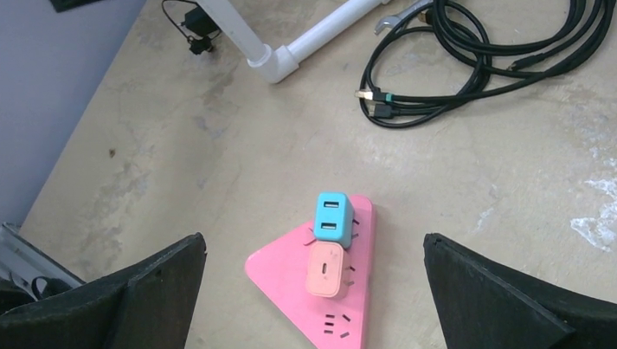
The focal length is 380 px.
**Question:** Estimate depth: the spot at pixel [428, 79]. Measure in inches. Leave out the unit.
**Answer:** 15.6

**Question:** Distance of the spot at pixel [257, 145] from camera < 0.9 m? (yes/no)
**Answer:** yes

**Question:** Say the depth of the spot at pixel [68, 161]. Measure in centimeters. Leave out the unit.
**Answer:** 63.5

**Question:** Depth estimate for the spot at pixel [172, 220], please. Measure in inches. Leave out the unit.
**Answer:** 19.2

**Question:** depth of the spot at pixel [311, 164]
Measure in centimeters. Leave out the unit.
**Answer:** 42.4

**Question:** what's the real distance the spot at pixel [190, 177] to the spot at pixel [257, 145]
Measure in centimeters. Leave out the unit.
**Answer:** 10.5

